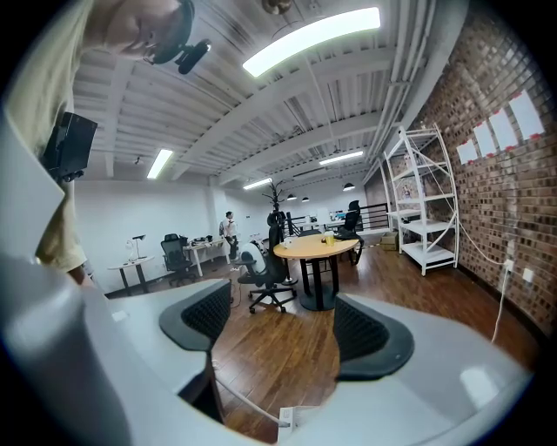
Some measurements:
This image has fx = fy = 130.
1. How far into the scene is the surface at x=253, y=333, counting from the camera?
1040 mm.
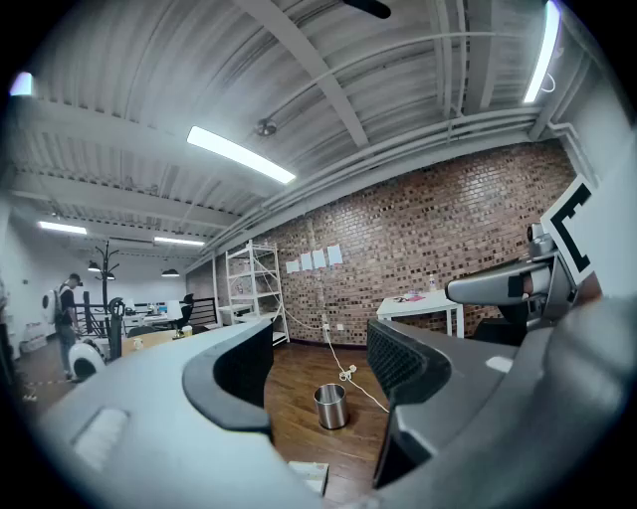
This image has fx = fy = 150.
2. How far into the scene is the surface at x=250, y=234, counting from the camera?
3541 mm.
